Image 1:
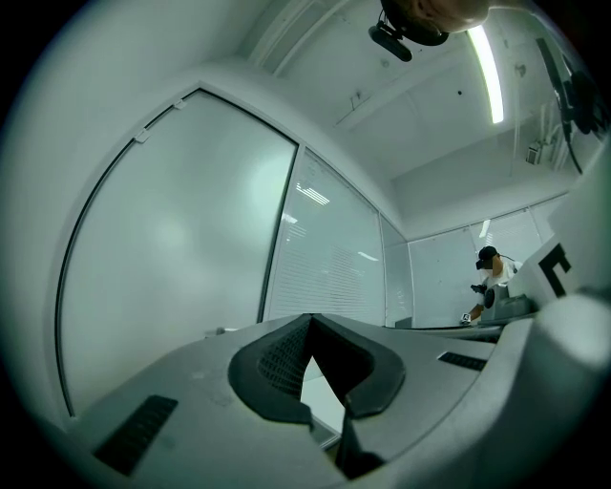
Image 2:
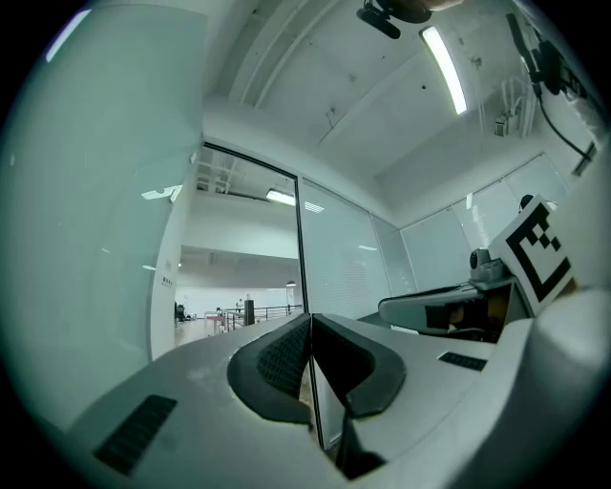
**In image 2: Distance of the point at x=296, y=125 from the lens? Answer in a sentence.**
Its depth is about 1.84 m.

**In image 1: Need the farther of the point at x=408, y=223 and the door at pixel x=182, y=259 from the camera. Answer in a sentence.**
The point at x=408, y=223 is further.

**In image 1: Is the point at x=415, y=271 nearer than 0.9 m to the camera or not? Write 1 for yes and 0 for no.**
0

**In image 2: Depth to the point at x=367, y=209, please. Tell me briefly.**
About 2.01 m from the camera.

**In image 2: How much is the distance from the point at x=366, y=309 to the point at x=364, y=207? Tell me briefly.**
Best guess: 1.39 m.

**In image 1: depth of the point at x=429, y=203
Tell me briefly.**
Roughly 2.17 m from the viewpoint.

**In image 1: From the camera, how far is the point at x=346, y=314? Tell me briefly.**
0.95 m from the camera.

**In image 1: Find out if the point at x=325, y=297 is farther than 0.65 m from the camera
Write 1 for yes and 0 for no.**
1

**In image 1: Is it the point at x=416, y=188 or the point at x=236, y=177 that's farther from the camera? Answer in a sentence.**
The farther one is the point at x=416, y=188.

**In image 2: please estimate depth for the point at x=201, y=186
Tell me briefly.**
Depth: 2.52 m.

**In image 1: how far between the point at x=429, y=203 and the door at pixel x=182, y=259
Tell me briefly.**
Around 3.33 m.

